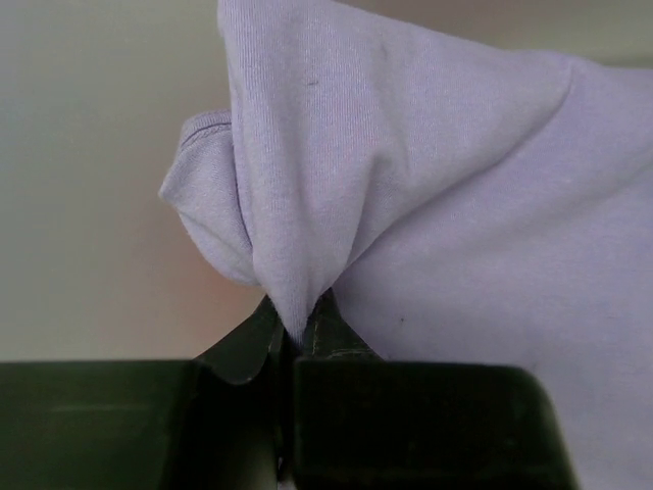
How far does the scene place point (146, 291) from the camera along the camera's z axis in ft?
0.858

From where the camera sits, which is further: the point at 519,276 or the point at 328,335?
the point at 519,276

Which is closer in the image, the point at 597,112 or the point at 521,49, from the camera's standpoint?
the point at 597,112

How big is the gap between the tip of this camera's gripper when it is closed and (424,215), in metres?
0.061

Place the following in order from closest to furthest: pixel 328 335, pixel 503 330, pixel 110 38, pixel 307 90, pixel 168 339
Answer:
1. pixel 328 335
2. pixel 307 90
3. pixel 503 330
4. pixel 110 38
5. pixel 168 339

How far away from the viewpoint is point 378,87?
13.2 cm

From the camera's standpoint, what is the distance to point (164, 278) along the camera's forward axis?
0.272 m

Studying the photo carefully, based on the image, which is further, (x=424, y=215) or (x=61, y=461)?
(x=424, y=215)

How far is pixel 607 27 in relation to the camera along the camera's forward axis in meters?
0.275

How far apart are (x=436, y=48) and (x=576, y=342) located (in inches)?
5.51

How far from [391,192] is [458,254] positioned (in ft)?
0.171

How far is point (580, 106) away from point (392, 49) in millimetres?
100

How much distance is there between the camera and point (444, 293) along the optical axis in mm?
173

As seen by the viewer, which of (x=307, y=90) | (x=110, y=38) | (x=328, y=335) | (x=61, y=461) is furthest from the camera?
(x=110, y=38)

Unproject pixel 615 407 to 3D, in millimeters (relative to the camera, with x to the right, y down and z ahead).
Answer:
(130, 70, 174)

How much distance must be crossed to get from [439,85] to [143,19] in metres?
0.186

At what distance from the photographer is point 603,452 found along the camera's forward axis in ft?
0.569

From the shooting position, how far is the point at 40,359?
20.9 cm

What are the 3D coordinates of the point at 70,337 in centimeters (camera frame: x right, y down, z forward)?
(-13.9, 5.0, 22.2)

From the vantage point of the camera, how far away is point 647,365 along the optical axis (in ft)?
0.572

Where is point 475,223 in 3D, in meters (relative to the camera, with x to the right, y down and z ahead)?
(0.067, -0.011, 0.171)

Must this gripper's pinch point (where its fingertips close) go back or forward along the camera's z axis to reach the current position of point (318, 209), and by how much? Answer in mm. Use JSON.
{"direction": "back", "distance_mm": 31}

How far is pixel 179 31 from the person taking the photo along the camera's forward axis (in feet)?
0.838

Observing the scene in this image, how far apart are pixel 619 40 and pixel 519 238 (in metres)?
0.219

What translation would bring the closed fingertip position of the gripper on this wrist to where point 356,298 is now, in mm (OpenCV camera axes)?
(21, 4, 19)

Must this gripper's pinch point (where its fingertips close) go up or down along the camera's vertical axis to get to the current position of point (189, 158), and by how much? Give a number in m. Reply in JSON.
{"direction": "up", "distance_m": 0.044}

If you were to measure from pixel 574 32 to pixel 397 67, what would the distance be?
23.2 cm
